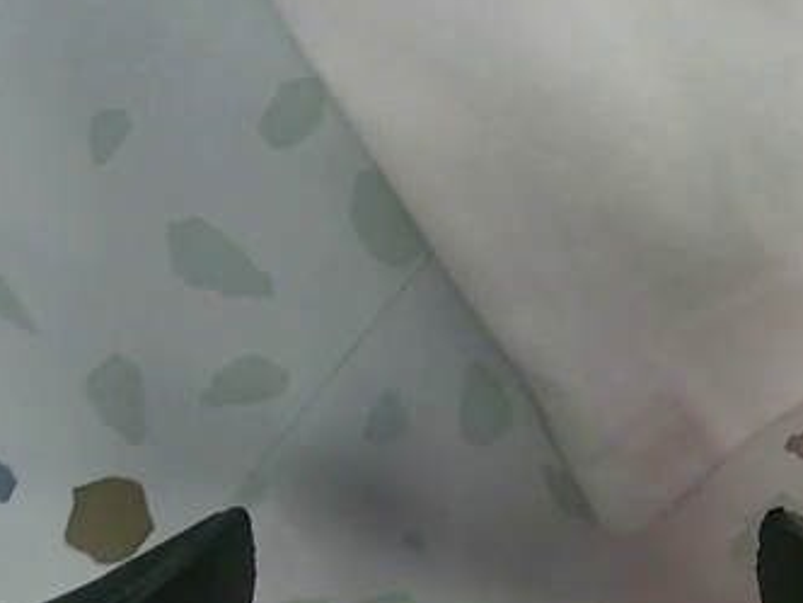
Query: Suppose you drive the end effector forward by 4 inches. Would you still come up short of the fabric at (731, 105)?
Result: No.
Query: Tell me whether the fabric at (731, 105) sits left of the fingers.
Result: No.
